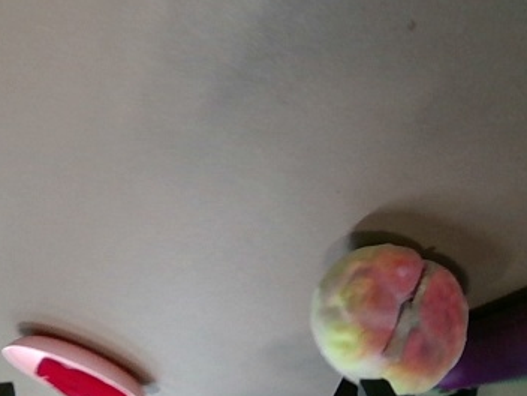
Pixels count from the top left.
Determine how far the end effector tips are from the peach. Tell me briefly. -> Something like 5.9 inches.
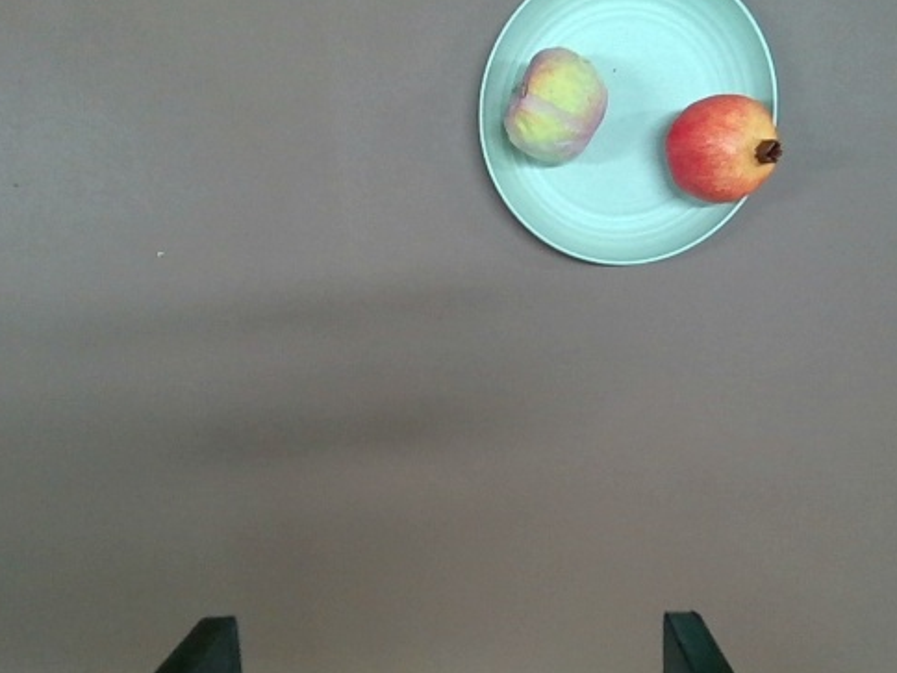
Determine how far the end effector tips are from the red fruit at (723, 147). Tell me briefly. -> Something like 16.6 inches.
